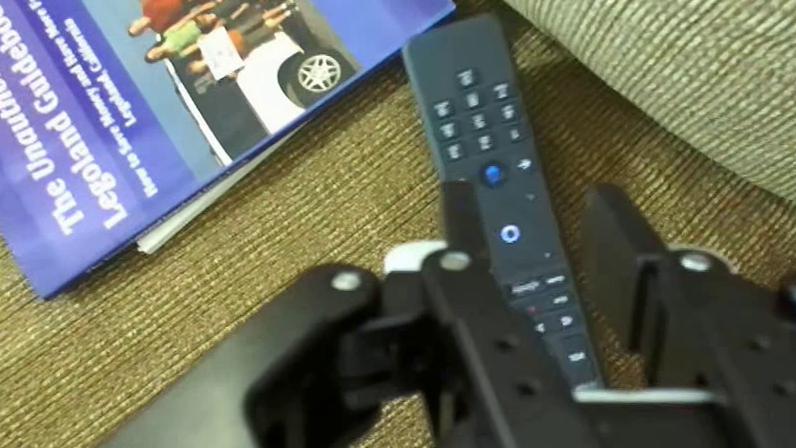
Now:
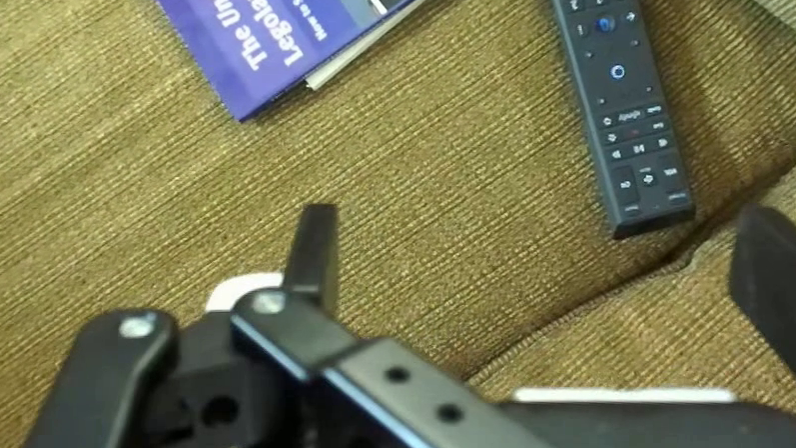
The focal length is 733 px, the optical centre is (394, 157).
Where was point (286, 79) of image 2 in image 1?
[106, 245]
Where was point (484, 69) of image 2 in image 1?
[356, 224]
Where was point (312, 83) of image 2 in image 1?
[145, 246]
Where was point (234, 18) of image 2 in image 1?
[47, 169]
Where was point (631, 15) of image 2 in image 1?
[525, 162]
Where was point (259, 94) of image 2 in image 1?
[72, 264]
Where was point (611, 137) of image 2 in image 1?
hidden
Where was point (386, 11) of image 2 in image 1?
[230, 161]
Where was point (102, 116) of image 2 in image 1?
out of view
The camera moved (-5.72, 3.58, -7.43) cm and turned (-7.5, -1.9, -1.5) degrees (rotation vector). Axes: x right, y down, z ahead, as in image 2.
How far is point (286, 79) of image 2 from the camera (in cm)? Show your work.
In image 1: (106, 245)
Lens distortion: small
Without the rotation = (106, 245) rotated by (7.5, 1.9, 1.5) degrees = (135, 141)
Parallax in x = 135 - 286 = -151 px
Pixels from centre = 135 - 394 = -259 px
Depth = (focal length · move right - pixels from centre · move ahead) / parallax = (733 · (-5.72) - (-259) · (-7.43)) / (-151) = (-4192.76 - 1924.37) / (-151) = -6117.13 / (-151) = 40.5 cm
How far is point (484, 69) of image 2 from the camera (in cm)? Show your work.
In image 1: (356, 224)
Lens distortion: small
Without the rotation = (356, 224) rotated by (7.5, 1.9, 1.5) degrees = (380, 127)
Parallax in x = 380 - 484 = -104 px
Pixels from centre = 380 - 394 = -14 px
Depth = (focal length · move right - pixels from centre · move ahead) / parallax = (733 · (-5.72) - (-14) · (-7.43)) / (-104) = (-4192.76 - 104.02) / (-104) = -4296.78 / (-104) = 41.3 cm
